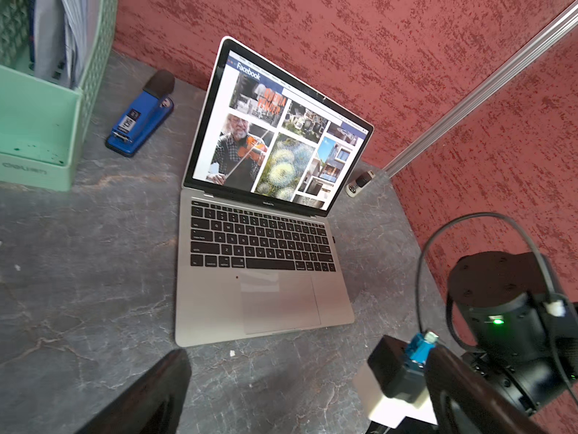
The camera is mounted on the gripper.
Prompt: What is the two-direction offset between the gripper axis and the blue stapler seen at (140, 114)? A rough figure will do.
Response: Left 24 centimeters; up 5 centimeters

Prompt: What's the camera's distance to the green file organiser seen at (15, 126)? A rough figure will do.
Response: Approx. 28 centimeters

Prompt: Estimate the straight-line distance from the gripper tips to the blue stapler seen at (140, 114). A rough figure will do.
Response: Approx. 41 centimeters

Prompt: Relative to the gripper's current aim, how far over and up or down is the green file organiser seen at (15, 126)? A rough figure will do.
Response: Left 33 centimeters; up 5 centimeters

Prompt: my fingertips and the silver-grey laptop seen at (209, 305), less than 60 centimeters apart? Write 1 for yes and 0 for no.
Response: 1

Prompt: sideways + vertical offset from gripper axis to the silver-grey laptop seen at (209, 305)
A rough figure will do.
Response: Left 13 centimeters; down 15 centimeters

